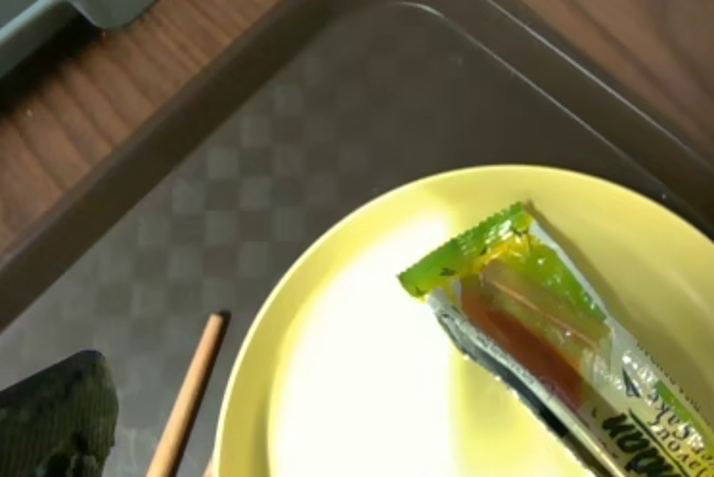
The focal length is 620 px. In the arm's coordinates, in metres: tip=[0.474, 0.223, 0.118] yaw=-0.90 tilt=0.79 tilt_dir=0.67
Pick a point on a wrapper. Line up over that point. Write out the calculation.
Wrapper: pixel (573, 343)
Going straight down, the gripper lands at: (414, 416)
Error right in the picture ~ 0.050 m
Error up in the picture ~ 0.021 m
Picture right, in the arm's axes = (cos(yaw), sin(yaw)) = (cos(-0.90), sin(-0.90)) = (0.622, -0.783)
Picture up, in the arm's axes = (-sin(yaw), cos(yaw)) = (0.783, 0.622)
Move = error right * picture right + error up * picture up = 0.050 * (0.622, -0.783) + 0.021 * (0.783, 0.622) = (0.048, -0.026) m
Target = tip + move = (0.474, 0.223) + (0.048, -0.026) = (0.522, 0.197) m
Length of the move = sqrt(0.048**2 + (-0.026)**2) = 0.055 m
Lined up already (within 0.02 m)? 0.055 >= 0.02, so no
